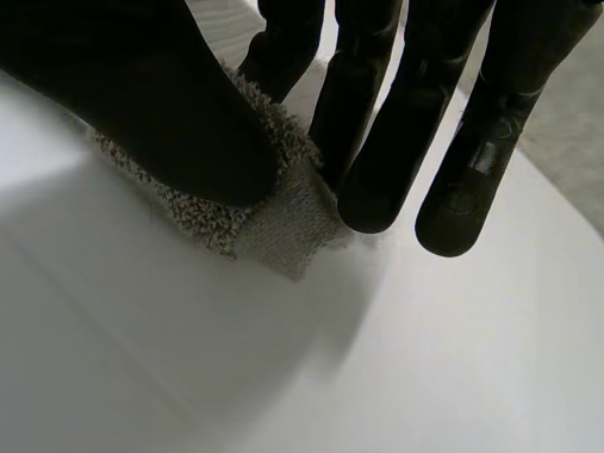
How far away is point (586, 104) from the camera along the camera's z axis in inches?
20.43

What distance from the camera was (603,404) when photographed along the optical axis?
0.897 feet

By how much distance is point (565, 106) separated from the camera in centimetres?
52.8

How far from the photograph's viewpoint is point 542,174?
1.847 ft

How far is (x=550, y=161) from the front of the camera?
555mm

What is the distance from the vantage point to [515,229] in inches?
14.13

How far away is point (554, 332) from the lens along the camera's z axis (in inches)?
11.24

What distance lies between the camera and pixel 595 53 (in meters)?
0.498

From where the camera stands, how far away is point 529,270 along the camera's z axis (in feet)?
1.058
